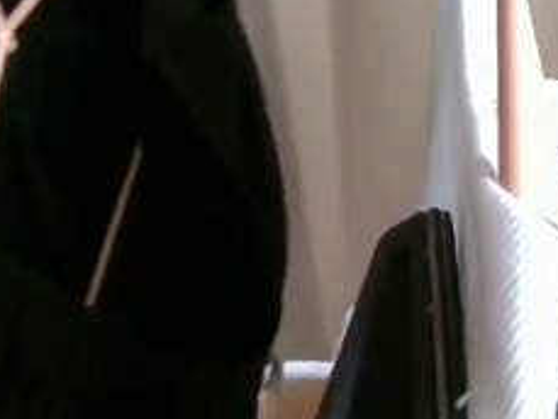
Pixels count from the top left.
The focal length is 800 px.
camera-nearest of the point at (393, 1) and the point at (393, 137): The point at (393, 1)
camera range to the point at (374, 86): 0.968 metres
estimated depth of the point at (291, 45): 0.862 metres
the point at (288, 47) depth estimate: 0.863 metres
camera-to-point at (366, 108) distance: 0.988 metres
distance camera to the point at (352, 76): 0.943 metres
